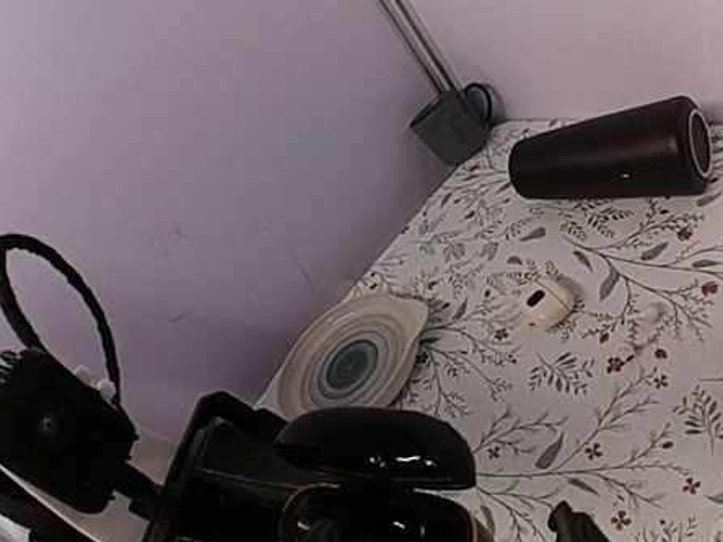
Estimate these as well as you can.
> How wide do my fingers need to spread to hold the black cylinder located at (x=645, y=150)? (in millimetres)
Around 83 mm across.
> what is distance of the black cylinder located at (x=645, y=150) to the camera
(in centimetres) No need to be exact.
Looks like 49 cm.
